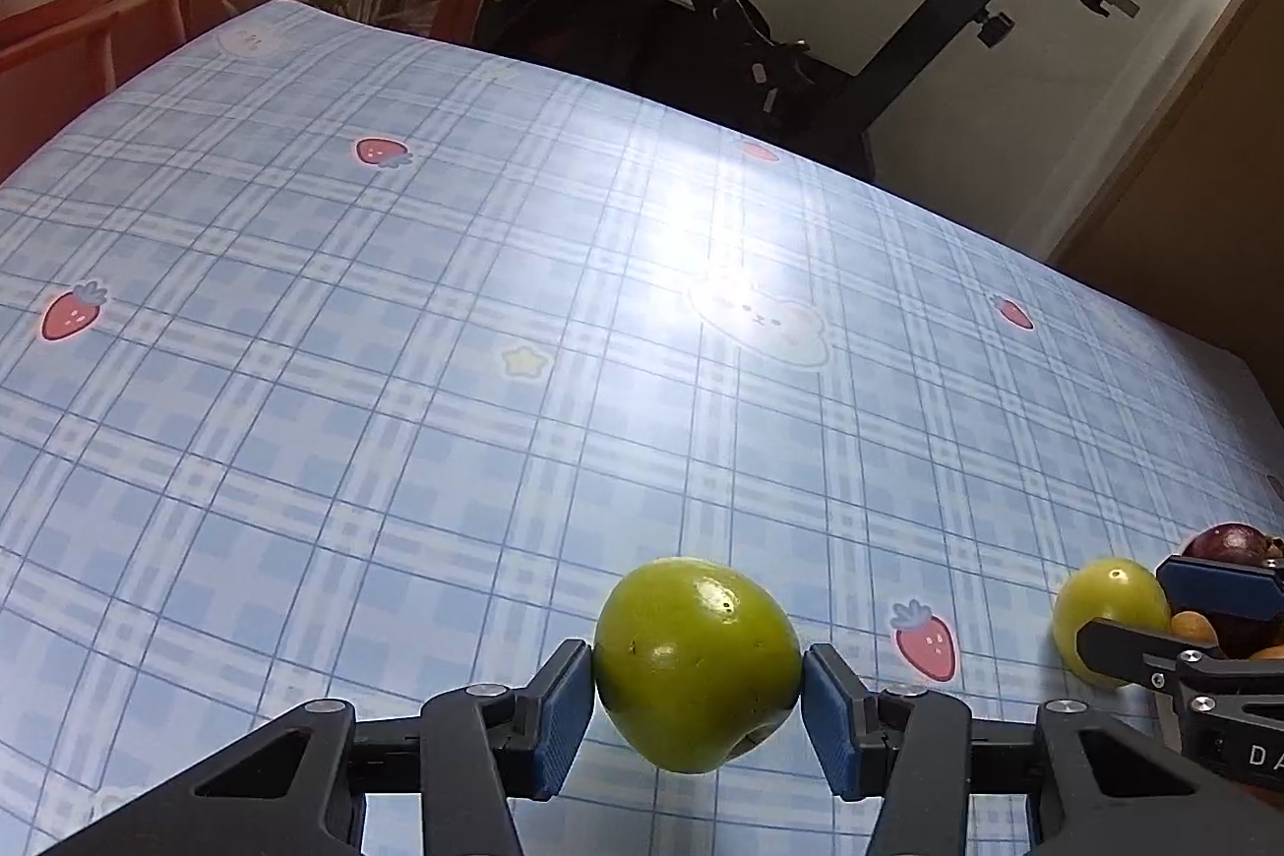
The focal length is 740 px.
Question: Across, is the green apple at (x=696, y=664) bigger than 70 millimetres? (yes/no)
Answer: No.

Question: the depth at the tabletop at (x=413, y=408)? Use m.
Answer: 0.222 metres.

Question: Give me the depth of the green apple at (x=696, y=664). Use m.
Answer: I'd estimate 0.135 metres.

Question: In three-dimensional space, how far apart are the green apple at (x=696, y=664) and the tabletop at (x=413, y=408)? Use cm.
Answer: About 13.7 centimetres apart.

